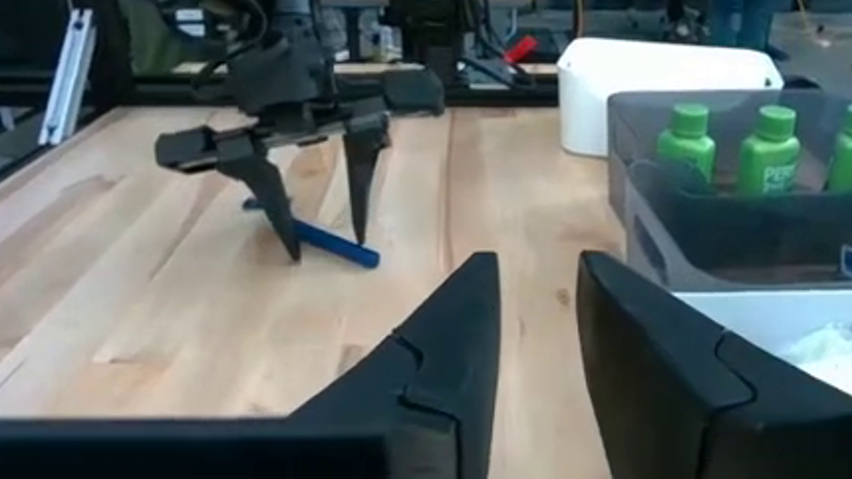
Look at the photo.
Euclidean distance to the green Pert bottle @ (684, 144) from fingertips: 32.9 cm
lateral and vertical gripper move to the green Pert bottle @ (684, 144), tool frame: right by 11.3 cm; down by 7.0 cm
